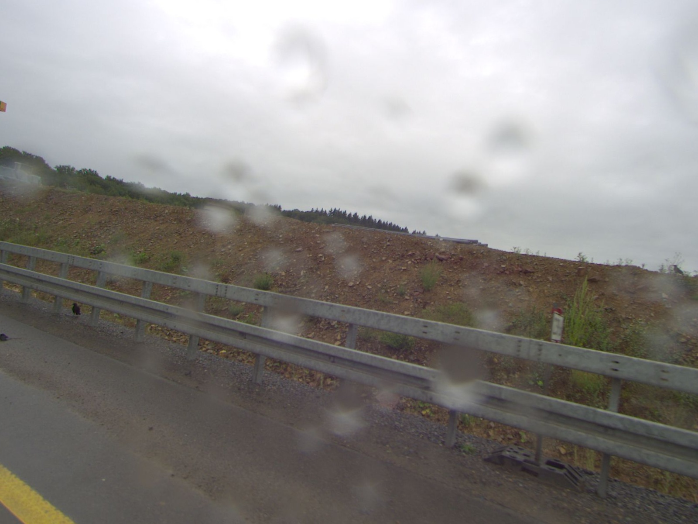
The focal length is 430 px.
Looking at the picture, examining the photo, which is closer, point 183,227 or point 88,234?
point 183,227

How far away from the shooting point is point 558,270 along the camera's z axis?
11433 mm

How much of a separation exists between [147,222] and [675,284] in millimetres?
21010

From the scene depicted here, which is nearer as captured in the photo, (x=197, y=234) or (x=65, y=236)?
(x=197, y=234)

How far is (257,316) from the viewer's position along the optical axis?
1232 centimetres

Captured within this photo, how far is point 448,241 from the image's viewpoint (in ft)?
46.2

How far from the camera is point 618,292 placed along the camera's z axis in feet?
33.2

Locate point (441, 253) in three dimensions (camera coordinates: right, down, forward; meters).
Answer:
(2.86, -0.23, 13.23)

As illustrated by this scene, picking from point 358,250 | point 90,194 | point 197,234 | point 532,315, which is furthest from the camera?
point 90,194

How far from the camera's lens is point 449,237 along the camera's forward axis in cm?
1458

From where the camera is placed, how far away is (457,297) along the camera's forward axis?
1137 cm

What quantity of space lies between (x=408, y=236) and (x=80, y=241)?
15589mm

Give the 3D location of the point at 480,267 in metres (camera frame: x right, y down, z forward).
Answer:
(3.81, 0.14, 12.21)

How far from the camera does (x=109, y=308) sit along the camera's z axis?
6888mm

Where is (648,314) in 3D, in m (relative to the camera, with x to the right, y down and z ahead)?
(6.71, 1.12, 9.28)

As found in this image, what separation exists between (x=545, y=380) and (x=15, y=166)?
6550cm

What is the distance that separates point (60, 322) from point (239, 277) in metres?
6.96

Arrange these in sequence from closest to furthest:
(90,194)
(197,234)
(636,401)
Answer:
(636,401), (197,234), (90,194)

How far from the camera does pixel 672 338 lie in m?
8.03

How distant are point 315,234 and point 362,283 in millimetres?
4345

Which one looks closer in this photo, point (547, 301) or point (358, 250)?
point (547, 301)

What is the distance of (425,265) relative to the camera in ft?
41.6

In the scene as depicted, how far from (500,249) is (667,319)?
4.80m
